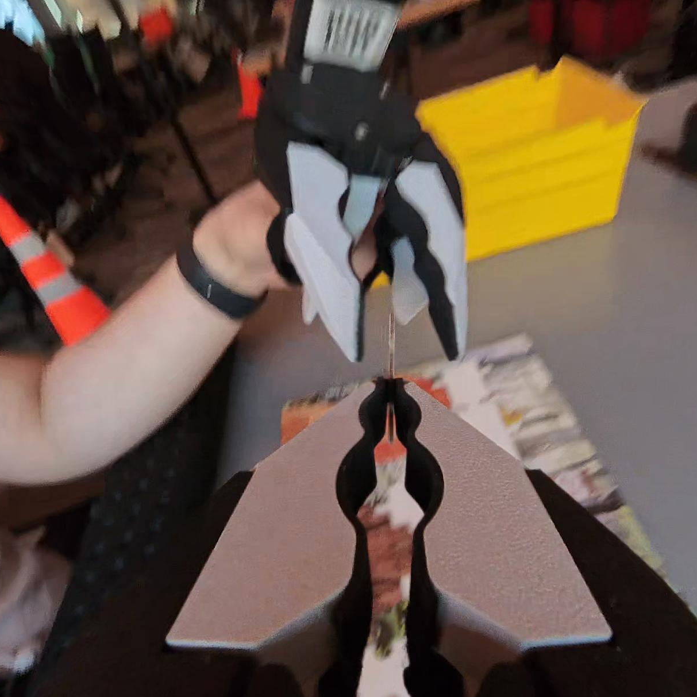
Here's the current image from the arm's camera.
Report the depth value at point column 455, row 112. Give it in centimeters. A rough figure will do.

The camera is 60 centimeters from point column 455, row 112.

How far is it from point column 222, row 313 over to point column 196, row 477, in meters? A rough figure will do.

They're about 0.12 meters apart.

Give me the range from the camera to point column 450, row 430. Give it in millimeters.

Point column 450, row 430 sits about 104 millimeters away.

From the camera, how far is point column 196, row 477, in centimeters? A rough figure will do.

I'd estimate 35 centimeters.

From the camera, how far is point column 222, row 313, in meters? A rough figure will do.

Around 0.35 meters.

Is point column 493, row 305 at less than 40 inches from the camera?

Yes.

